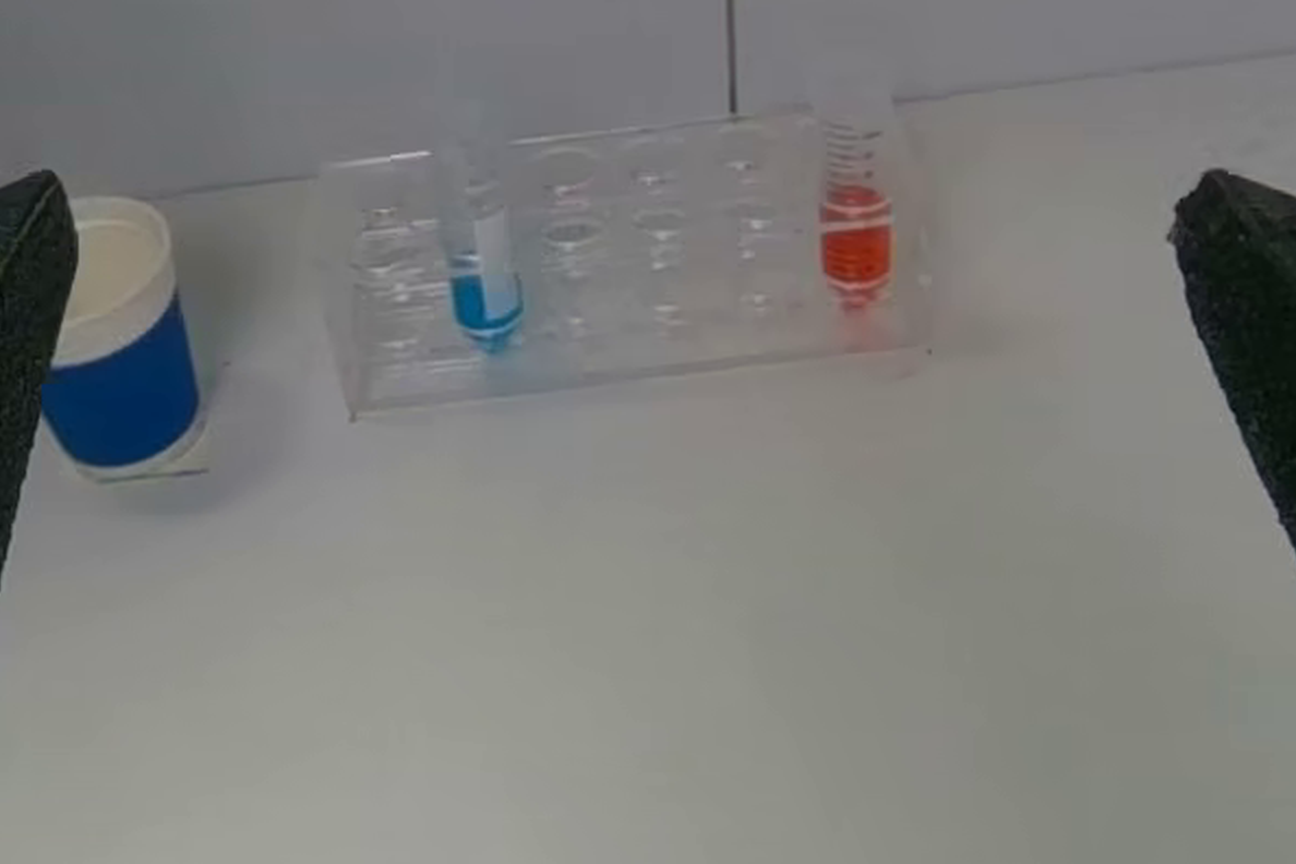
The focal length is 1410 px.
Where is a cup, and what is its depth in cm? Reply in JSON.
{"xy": [118, 378], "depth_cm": 53.4}
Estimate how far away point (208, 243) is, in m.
0.685
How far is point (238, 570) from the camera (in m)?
0.523
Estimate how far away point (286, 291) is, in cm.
64.9
